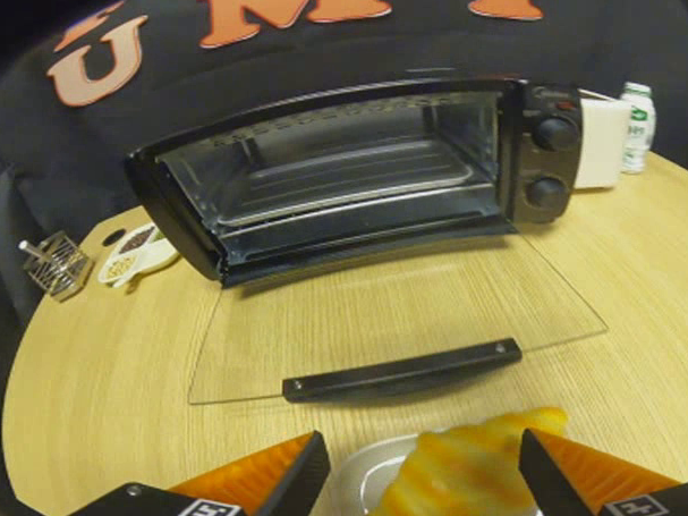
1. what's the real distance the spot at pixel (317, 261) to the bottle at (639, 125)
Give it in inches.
About 19.5 in
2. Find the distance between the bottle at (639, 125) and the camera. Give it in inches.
About 14.9 in
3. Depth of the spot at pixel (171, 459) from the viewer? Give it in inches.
About 9.4 in
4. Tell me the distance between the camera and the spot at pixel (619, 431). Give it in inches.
About 6.6 in
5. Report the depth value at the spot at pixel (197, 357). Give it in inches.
About 12.8 in
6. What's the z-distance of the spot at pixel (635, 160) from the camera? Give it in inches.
About 16.8 in
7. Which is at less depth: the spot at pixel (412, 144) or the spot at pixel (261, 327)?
The spot at pixel (261, 327)
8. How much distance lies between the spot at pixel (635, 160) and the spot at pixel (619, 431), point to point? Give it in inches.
About 19.1 in
